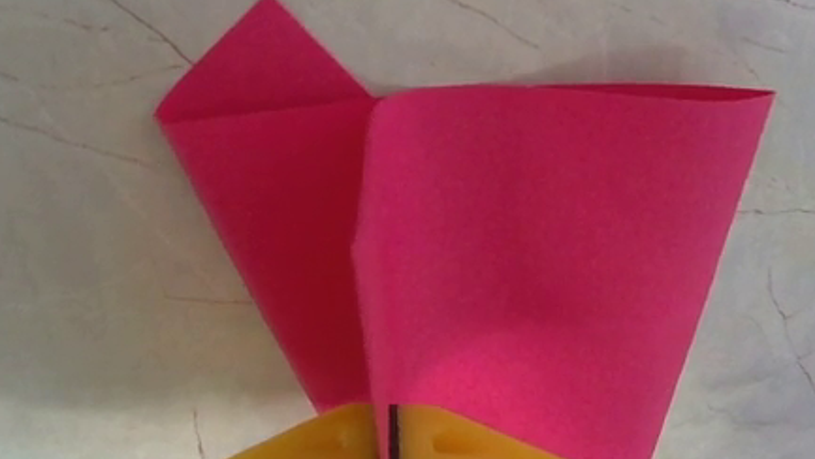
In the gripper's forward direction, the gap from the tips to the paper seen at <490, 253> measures 1.5 cm.
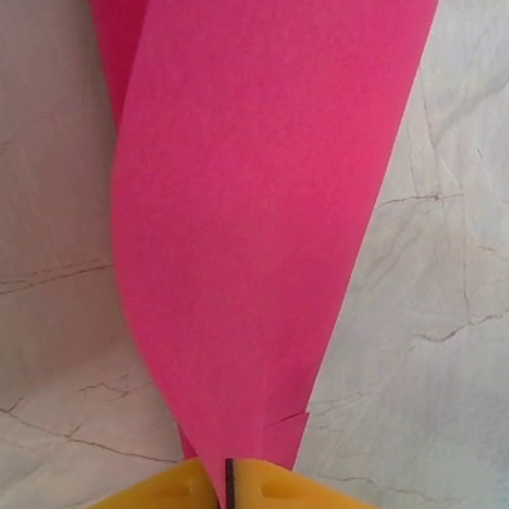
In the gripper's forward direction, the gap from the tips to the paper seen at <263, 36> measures 4.9 cm.
